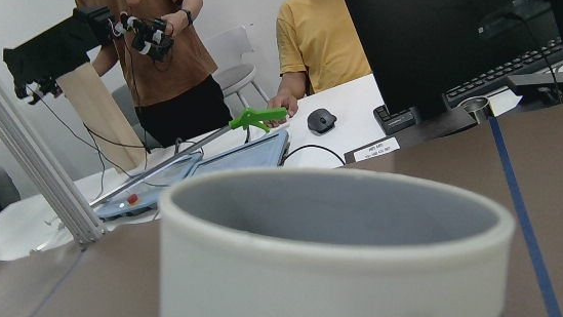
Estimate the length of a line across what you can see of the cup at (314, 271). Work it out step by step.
Physical span ≈ 8.0 cm
Opposite edges: (161, 271), (506, 271)
Span in pixels = 506 − 161 = 345 px
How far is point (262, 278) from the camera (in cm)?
9.5
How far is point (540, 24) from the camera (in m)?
0.753
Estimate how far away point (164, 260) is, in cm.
11.4
